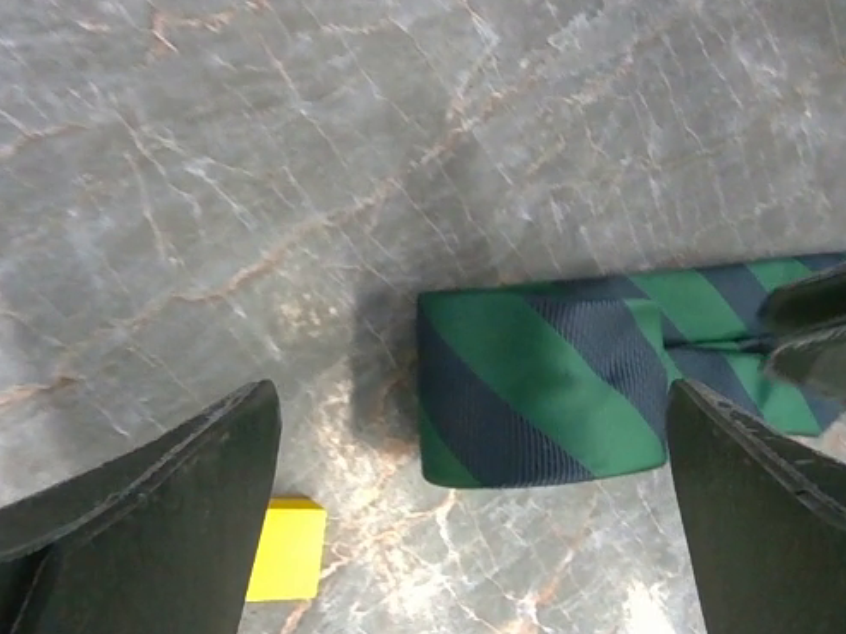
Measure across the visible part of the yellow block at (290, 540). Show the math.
Actual span ≈ 2.8 cm
Endpoints: (280, 600), (297, 499)
Apparent span = √((297 - 280)² + (600 - 499)²) = 102 px
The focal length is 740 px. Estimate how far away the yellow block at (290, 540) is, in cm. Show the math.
Distance from the camera = focal length × actual span / apparent span = 740 × 2.8 / 102 = 20.3 cm
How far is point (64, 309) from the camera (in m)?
0.188
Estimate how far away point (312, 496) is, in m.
0.220
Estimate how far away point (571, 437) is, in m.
0.195
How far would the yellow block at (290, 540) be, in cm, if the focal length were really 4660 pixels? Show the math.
Distance from the camera = focal length × actual span / apparent span = 4660 × 2.8 / 102 = 127.9 cm
